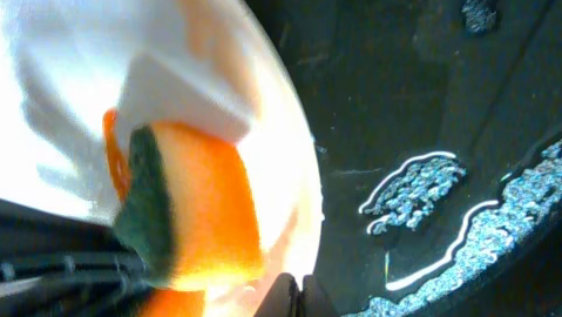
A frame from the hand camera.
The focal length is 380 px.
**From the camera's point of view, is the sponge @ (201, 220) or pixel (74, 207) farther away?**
Pixel (74, 207)

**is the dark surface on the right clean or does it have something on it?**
it has pale, foamy-looking patches on it.

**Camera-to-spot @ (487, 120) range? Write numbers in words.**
Eleven centimetres

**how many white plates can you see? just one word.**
one

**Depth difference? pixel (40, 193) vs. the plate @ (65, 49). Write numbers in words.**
Three centimetres

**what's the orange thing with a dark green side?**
it looks like a sponge with a dark green scrubbing side.

